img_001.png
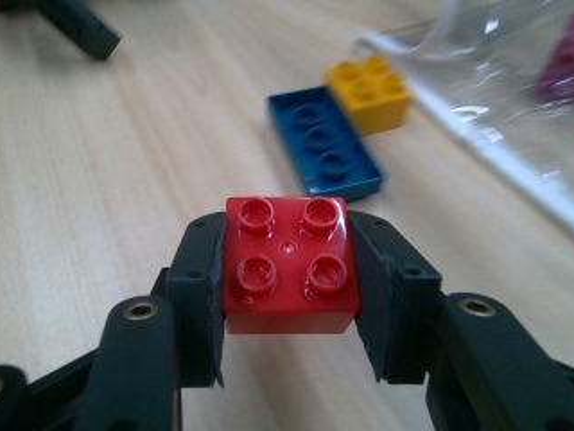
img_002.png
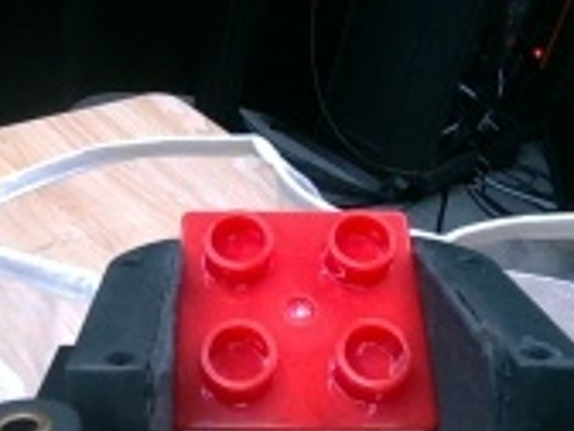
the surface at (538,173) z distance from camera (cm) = 220.7
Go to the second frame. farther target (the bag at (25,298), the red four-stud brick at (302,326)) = bag
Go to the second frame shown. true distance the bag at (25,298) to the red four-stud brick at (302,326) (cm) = 16.9
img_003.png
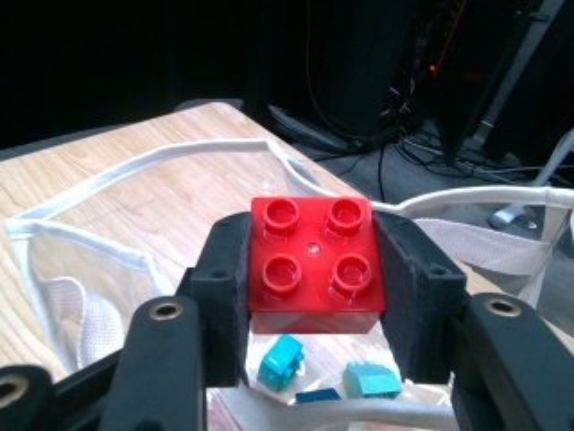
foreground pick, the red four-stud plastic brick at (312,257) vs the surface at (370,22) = red four-stud plastic brick at (312,257)
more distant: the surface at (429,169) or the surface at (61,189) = surface at (429,169)
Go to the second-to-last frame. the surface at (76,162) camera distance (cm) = 33.5
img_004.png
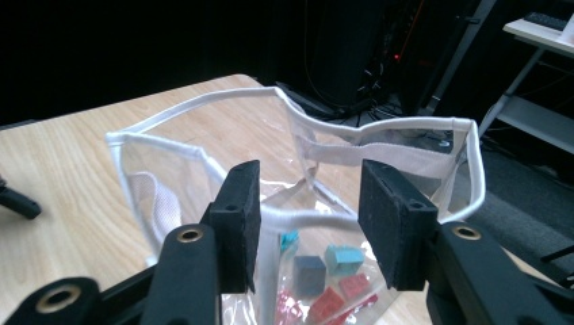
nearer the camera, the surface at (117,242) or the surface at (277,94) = surface at (277,94)
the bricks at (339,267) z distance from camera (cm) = 32.1
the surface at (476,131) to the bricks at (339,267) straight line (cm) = 19.0
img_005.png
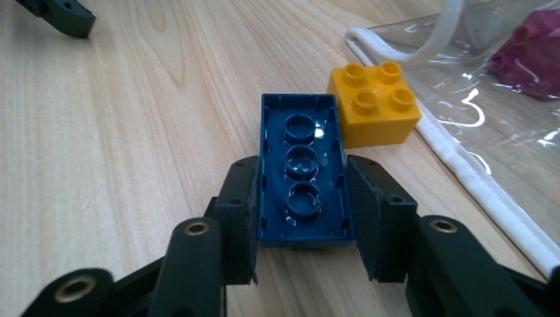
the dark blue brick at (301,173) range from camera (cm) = 9.1
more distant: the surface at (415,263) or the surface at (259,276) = surface at (259,276)
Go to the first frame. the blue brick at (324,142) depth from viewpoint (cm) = 17.8
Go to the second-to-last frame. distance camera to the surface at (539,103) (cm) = 161.9
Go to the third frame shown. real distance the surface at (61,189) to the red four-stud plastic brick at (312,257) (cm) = 42.7
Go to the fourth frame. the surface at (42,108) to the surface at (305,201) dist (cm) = 128.7
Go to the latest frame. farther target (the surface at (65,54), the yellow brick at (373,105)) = surface at (65,54)
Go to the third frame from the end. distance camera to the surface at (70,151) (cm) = 48.5
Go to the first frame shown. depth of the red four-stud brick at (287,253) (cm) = 9.5
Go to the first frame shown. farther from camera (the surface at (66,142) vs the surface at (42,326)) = surface at (66,142)
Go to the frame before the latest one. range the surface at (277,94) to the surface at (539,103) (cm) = 197.3
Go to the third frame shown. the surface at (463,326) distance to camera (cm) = 7.1
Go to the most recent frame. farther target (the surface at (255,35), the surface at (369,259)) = surface at (255,35)
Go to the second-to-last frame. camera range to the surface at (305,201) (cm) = 41.4
